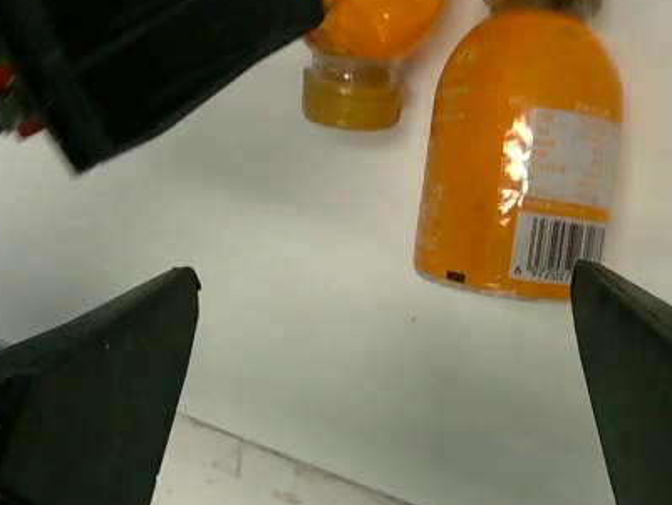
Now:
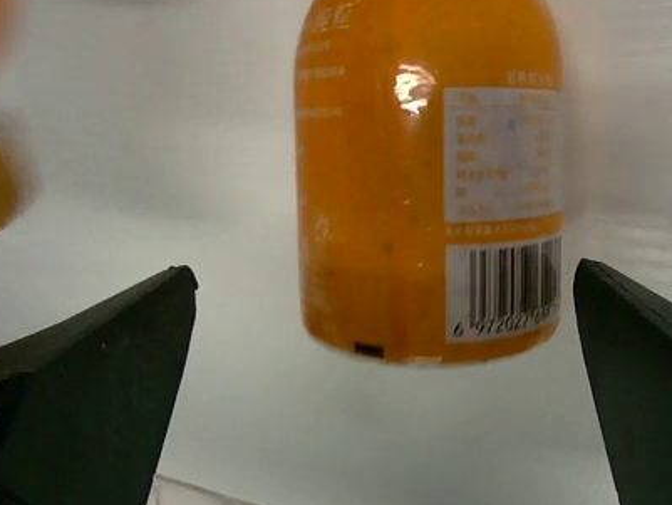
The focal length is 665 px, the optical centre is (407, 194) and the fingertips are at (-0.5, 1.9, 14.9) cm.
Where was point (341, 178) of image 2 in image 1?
[454, 159]
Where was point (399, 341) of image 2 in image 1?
[477, 272]
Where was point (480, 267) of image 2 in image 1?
[539, 230]
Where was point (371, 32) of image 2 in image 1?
[489, 67]
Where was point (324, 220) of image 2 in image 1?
[439, 188]
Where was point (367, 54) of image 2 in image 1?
[484, 81]
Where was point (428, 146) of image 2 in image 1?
[515, 144]
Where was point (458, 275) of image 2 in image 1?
[523, 233]
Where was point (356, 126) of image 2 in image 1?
[470, 126]
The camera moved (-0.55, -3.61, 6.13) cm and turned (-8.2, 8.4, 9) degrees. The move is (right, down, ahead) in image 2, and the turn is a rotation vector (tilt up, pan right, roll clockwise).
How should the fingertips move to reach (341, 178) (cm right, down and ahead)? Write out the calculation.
In image 1: (454, 159)
Lens distortion: small
Without the rotation = (454, 159) rotated by (8.2, -8.4, -9) degrees = (343, 63)
Shift in y = 63 - 178 = -115 px
Pixels from centre = 63 - 194 = -131 px
Depth = (focal length * move down - pixels from centre * move ahead) / shift = (665 * (-3.61) - (-131) * 6.13) / (-115) = (-2400.65 - (-803.03)) / (-115) = -1597.62 / (-115) = 13.9 cm
Right of the camera = (x - centre x) * depth / focal length = (341 - 407) * 13.9 / 665 = -1.4 cm
Down from the camera = (y - centre y) * depth / focal length = (178 - 194) * 13.9 / 665 = -0.3 cm
From the fingertips = (right, down, depth) - fingertips = (-1.4, -0.3, 13.9) - (-0.5, 1.9, 14.9) = (-0.9, -2.2, -1.0) cm
Would closing now pinch that exact spot? no
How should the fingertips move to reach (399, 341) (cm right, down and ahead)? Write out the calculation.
In image 1: (477, 272)
Lens distortion: small
Without the rotation = (477, 272) rotated by (8.2, -8.4, -9) degrees = (383, 172)
Shift in y = 172 - 341 = -169 px
Pixels from centre = 172 - 194 = -22 px
Depth = (focal length * move down - pixels from centre * move ahead) / shift = (665 * (-3.61) - (-22) * 6.13) / (-169) = (-2400.65 - (-134.86)) / (-169) = -2265.79 / (-169) = 13.4 cm
Right of the camera = (x - centre x) * depth / focal length = (399 - 407) * 13.4 / 665 = -0.2 cm
Down from the camera = (y - centre y) * depth / focal length = (341 - 194) * 13.4 / 665 = 3.0 cm
From the fingertips = (right, down, depth) - fingertips = (-0.2, 3.0, 13.4) - (-0.5, 1.9, 14.9) = (0.3, 1.1, -1.5) cm
Would closing now pinch that exact spot? yes
